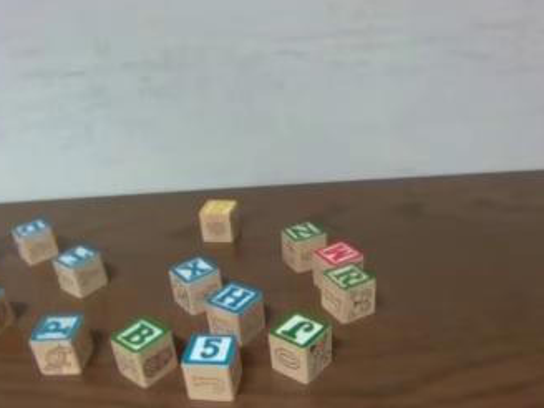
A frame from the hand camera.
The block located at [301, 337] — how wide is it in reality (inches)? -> approx. 1.5 inches
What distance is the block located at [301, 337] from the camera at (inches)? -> approx. 13.3 inches
